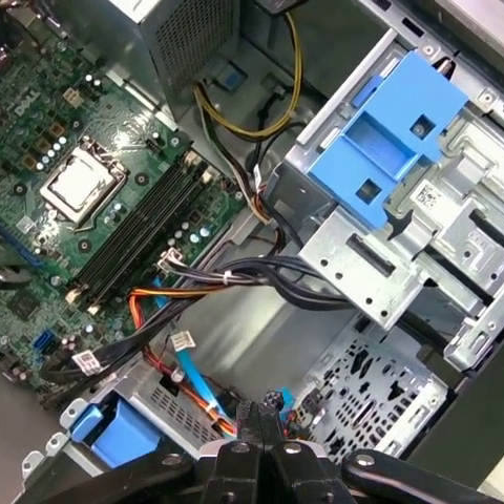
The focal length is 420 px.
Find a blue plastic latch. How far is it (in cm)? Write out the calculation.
Location: (393, 133)
Edges: (337, 198), (442, 75)
Apparent span = √((442 − 337)² + (198 − 75)²) = 162 px
True span ≈ 8.2 cm
Depth = focal length × true span ÷ apparent span = 420 × 8.2 ÷ 162 = 21.3 cm
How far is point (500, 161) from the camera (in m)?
0.21
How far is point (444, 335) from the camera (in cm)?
22.5
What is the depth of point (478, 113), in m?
0.21
